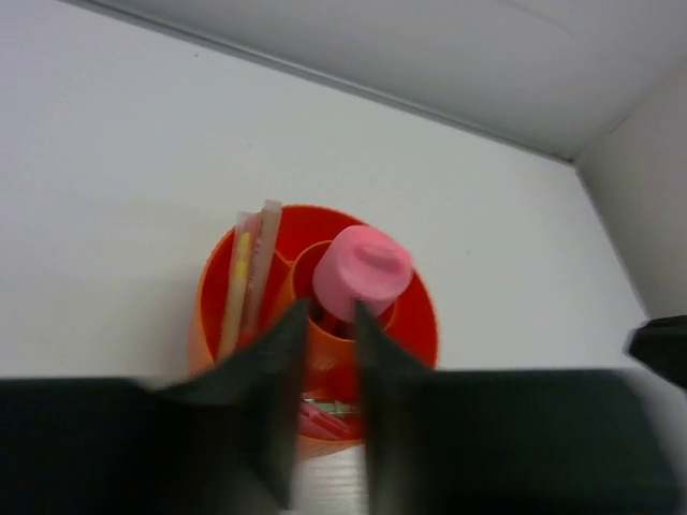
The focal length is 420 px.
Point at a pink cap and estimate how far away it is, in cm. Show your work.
Position in the image: (366, 267)
Edges: (331, 312), (390, 238)
Apparent span = √((390 - 331)² + (312 - 238)²) = 95 px
Real span ≈ 4.7 cm
Depth = focal length · real span / apparent span = 420 · 4.7 / 95 = 20.8 cm
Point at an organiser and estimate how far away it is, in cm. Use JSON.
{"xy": [308, 227], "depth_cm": 29.0}
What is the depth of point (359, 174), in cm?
46.6
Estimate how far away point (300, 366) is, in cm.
10.3
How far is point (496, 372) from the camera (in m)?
0.03
